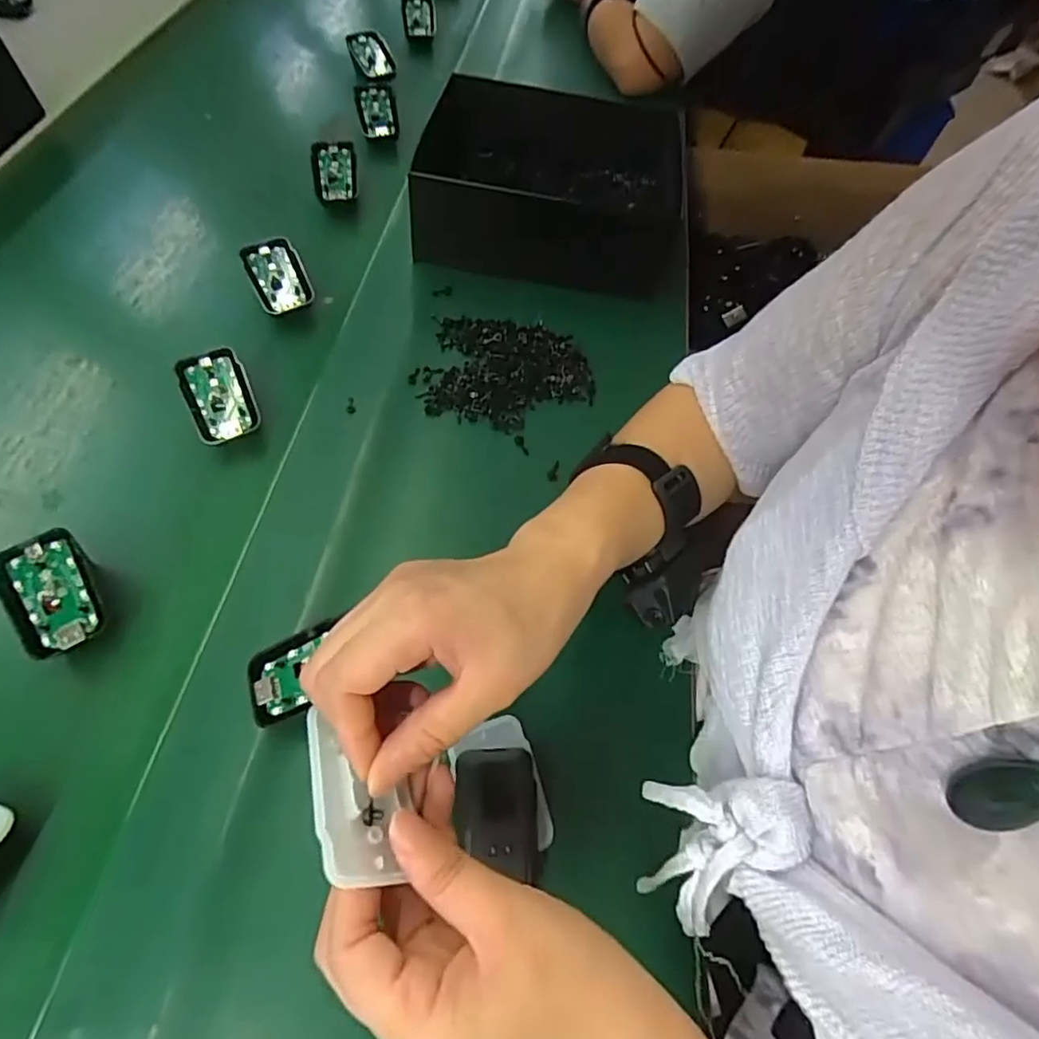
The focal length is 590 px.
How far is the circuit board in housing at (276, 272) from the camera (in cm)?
51.5
